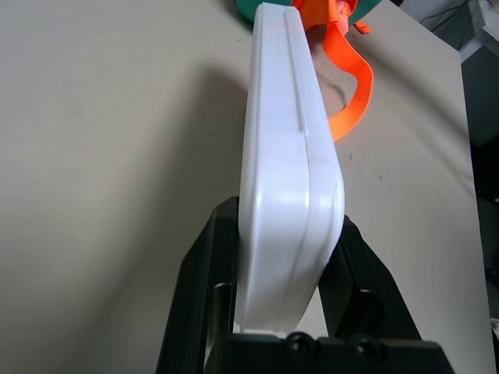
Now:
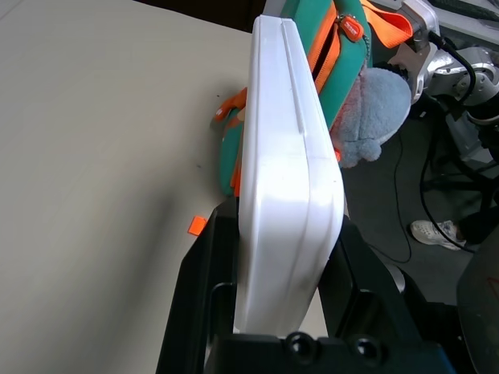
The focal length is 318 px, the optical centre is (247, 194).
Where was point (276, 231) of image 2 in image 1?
moved
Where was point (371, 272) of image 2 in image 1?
on the gripper
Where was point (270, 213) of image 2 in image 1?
moved
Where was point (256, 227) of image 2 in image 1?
moved
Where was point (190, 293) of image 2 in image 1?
on the gripper
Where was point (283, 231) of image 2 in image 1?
moved
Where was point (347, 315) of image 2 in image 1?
on the gripper
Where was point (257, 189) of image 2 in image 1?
moved
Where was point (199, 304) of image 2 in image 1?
on the gripper
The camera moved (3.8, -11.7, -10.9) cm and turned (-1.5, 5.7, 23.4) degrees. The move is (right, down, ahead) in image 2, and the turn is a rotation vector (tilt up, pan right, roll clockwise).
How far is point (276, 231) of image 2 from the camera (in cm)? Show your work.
Same point in image 1: it moved, so can't triangulate
Depth by eye ≈ 9.1 cm
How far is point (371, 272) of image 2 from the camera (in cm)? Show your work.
Same point in image 1: it moves with the camera, so can't triangulate
Depth by eye ≈ 8.7 cm
